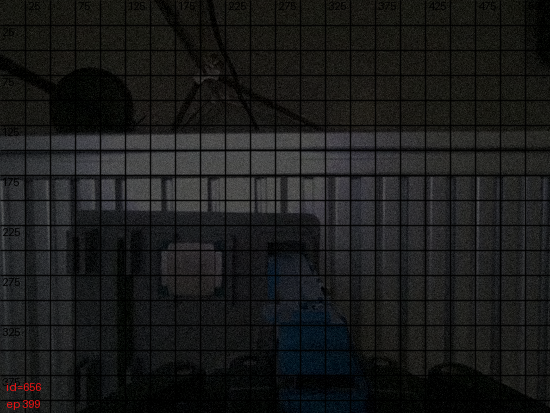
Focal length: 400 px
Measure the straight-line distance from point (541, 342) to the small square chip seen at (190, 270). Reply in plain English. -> Just about 30.3 centimeters.
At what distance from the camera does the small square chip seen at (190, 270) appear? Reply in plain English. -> 31.0 centimeters or so.
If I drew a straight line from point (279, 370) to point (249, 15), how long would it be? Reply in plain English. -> Somewhere around 119.7 centimeters.
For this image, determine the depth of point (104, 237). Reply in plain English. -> It's about 32.0 centimeters away.
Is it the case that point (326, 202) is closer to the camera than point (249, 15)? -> yes
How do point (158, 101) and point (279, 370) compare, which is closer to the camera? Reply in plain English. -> Point (279, 370) is nearer the lens.
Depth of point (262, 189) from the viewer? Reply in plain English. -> Estimated at 33.2 centimeters.
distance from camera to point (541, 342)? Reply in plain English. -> Estimated at 33.6 centimeters.
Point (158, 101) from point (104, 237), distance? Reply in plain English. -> Straight line: 89.8 centimeters.
